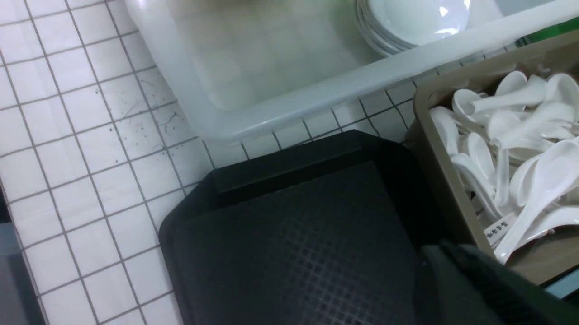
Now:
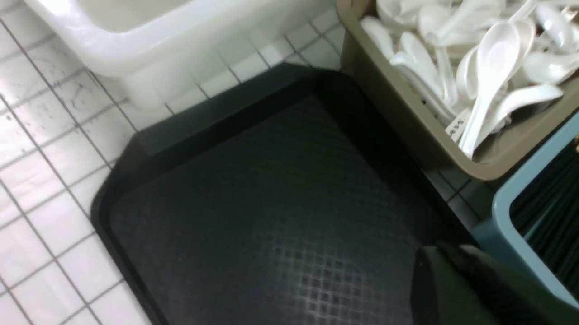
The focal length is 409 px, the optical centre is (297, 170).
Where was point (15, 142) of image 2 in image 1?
[111, 152]
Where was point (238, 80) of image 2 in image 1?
[309, 135]
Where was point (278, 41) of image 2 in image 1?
[353, 105]
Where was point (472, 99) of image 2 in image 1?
[520, 206]
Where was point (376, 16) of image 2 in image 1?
[450, 108]
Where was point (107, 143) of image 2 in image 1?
[186, 169]
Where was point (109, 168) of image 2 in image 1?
[184, 193]
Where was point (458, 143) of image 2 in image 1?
[497, 242]
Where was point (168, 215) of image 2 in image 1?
[221, 245]
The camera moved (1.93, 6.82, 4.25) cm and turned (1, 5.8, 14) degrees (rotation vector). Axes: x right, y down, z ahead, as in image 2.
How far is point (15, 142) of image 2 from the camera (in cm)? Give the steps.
Same point in image 1: (111, 152)
Lens distortion: small
Without the rotation = (111, 152) rotated by (-1, -5.8, -14) degrees = (61, 212)
Shift in y = 212 − 142 = 70 px
Pixels from centre = 212 − 170 = 42 px
Depth = (focal length × move down − pixels from centre × move ahead) / shift = (409 × 6.82 − 42 × 4.25) / 70 = (2789.38 − 178.5) / 70 = 2610.88 / 70 = 37.3 cm
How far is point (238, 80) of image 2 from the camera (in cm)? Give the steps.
Same point in image 1: (309, 135)
Lens distortion: small
Without the rotation = (309, 135) rotated by (-1, -5.8, -14) degrees = (260, 145)
Shift in y = 145 − 80 = 65 px
Pixels from centre = 145 − 170 = -25 px
Depth = (focal length × move down − pixels from centre × move ahead) / shift = (409 × 6.82 − (-25) × 4.25) / 65 = (2789.38 − (-106.25)) / 65 = 2895.63 / 65 = 44.5 cm
